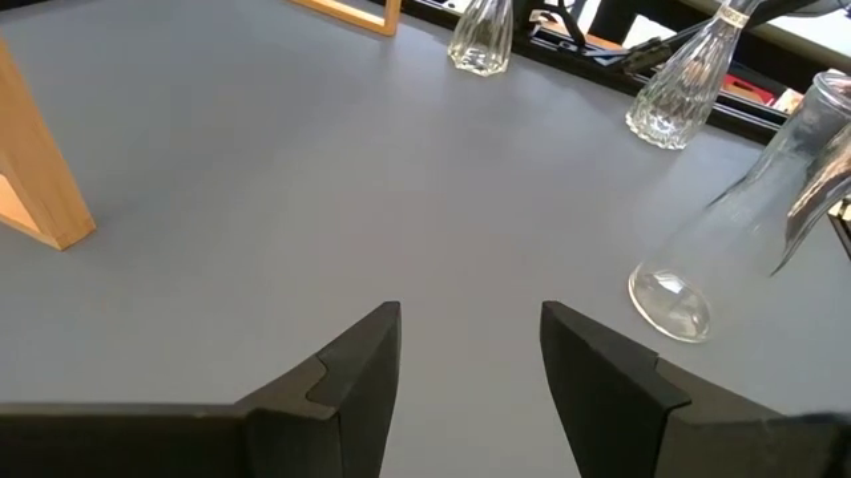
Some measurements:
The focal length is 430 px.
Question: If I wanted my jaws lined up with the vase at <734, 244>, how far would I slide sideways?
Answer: It comes to 145 millimeters to the right.

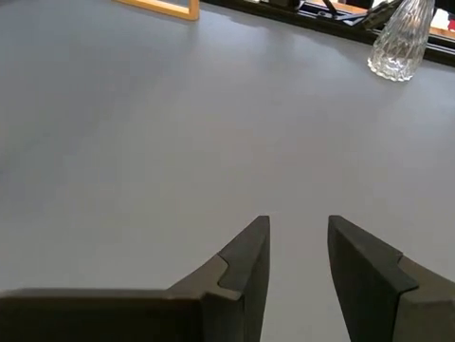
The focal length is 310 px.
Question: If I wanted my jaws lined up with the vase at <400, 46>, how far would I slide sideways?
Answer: It comes to 160 millimeters to the right.

